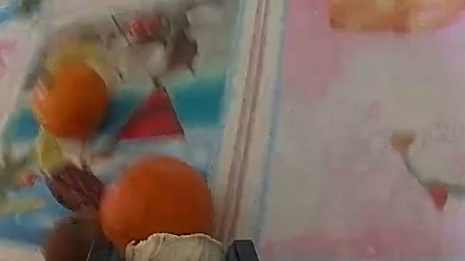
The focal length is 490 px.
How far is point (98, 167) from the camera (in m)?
0.188
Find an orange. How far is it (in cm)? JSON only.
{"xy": [158, 194], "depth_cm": 13.2}
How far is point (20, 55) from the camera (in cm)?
26.8
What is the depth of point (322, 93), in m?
0.157
